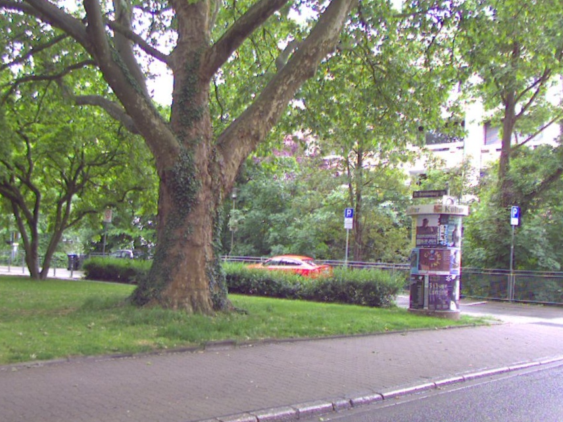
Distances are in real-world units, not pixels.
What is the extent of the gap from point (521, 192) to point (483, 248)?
3180 mm

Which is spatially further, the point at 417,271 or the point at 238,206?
the point at 238,206

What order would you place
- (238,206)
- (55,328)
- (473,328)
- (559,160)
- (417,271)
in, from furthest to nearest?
(238,206), (559,160), (417,271), (473,328), (55,328)

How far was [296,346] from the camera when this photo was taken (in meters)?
10.6

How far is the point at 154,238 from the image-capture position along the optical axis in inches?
480

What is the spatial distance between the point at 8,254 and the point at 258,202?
70.5ft

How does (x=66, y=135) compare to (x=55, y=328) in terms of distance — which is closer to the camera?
(x=55, y=328)

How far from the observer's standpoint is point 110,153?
25.6 meters

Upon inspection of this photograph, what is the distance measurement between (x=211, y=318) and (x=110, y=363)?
140 inches

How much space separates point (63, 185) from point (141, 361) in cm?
2041

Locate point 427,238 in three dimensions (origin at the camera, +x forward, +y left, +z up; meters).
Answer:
(17.18, -3.56, -0.70)

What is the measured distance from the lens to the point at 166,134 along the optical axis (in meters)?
11.7

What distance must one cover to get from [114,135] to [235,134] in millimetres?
13356

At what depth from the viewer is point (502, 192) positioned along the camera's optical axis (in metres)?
27.7

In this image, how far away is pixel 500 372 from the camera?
10.2 metres

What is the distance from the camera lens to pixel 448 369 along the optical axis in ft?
31.6

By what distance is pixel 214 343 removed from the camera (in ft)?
32.3

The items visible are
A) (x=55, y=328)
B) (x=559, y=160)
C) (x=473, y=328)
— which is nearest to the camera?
(x=55, y=328)

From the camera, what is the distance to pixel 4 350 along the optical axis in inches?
306

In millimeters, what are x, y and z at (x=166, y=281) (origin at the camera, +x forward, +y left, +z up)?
(11966, 2139, -1248)

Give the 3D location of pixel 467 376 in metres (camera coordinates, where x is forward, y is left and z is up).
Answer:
(9.40, -2.51, -2.21)

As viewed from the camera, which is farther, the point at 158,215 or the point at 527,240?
the point at 527,240

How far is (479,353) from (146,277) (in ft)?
19.5
